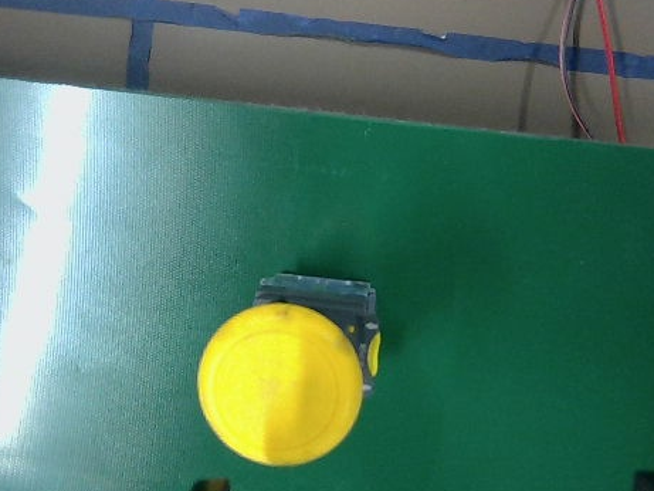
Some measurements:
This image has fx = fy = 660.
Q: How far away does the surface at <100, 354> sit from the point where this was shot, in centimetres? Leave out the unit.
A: 23.3
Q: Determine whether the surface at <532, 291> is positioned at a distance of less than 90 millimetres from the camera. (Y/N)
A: N
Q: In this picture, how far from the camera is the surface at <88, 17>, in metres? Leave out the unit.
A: 0.297
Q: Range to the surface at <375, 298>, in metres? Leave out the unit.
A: 0.218
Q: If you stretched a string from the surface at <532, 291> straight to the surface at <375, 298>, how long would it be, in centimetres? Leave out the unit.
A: 5.2
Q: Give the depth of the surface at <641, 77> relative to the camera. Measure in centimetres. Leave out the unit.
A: 27.1
